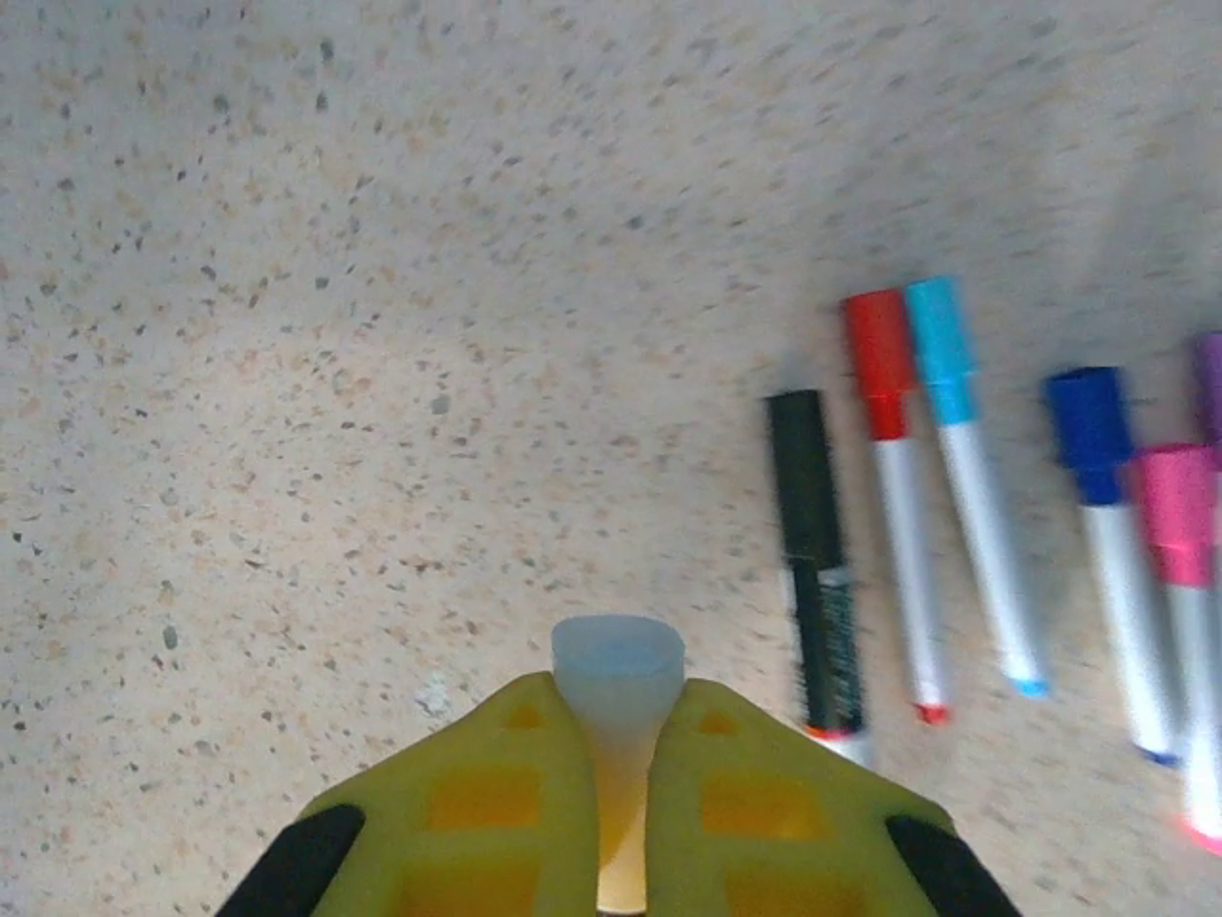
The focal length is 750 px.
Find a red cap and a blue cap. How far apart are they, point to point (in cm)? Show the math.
Red cap: at (881, 344), depth ≈ 17.0 cm
Blue cap: at (1083, 396), depth ≈ 17.5 cm
Gap across the image ≈ 5.1 cm
Depth gap = 17.5 - 17.0 = 0.5 cm
Straight-line distance = √(gap across the image² + depth gap²) = √(5.1² + 0.5²) = 5.1 cm
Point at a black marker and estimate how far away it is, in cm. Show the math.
Pixel: (816, 583)
Edge pixels: (783, 585), (849, 575)
Apparent size = √((849 - 783)² + (585 - 575)²) = 67 px
Physical size ≈ 1.5 cm
Depth = focal length × physical size / apparent size = 750 × 1.5 / 67 = 16.8 cm
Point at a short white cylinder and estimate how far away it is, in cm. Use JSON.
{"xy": [617, 663], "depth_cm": 8.5}
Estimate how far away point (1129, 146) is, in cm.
18.2
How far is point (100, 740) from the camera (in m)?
0.177
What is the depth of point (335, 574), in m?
0.178
